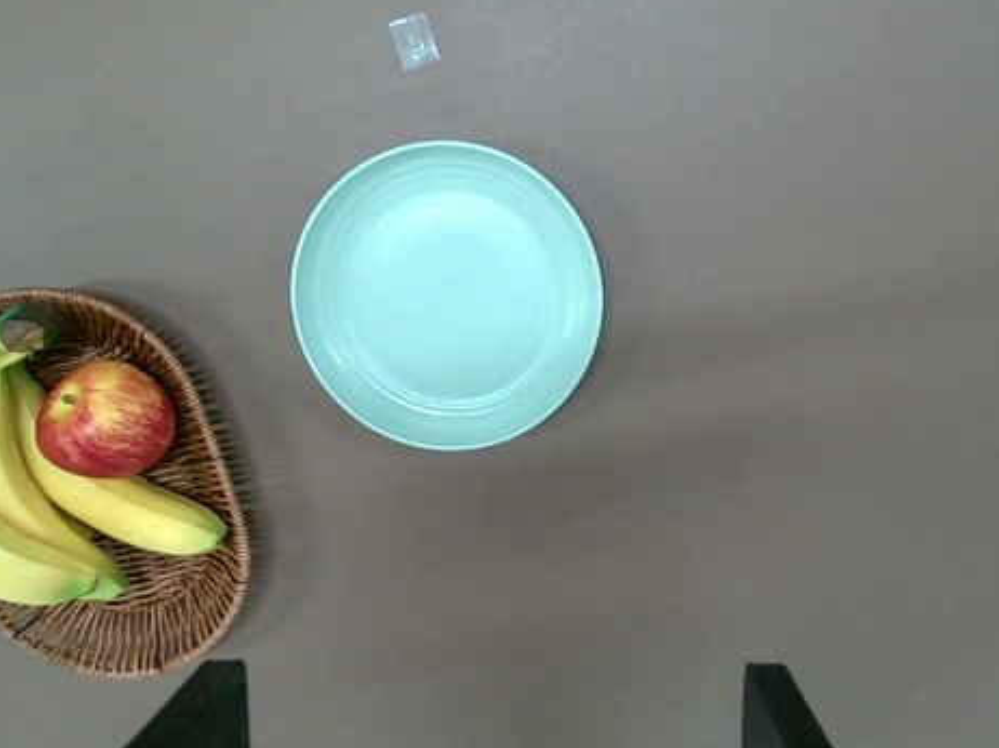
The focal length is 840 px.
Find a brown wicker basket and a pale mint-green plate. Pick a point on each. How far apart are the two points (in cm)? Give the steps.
Brown wicker basket: at (182, 602), depth ≈ 60.1 cm
Pale mint-green plate: at (446, 279), depth ≈ 54.7 cm
Offset in the image plane ≈ 30.1 cm
Depth offset = 60.1 - 54.7 = 5.4 cm
Total distance = √(offset in the image plane² + depth offset²) = √(30.1² + 5.4²) = 30.6 cm
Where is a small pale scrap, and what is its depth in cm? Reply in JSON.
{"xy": [418, 50], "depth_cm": 52.0}
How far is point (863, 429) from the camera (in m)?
0.566
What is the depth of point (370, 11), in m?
0.516
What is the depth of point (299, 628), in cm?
61.4
